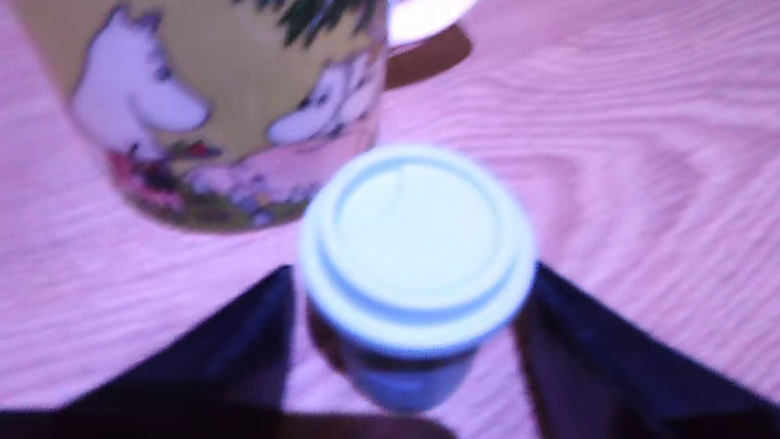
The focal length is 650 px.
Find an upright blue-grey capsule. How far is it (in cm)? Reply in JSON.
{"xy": [416, 264], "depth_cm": 9.6}
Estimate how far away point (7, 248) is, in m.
0.144
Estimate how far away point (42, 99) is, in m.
0.179
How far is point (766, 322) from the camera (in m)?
0.134
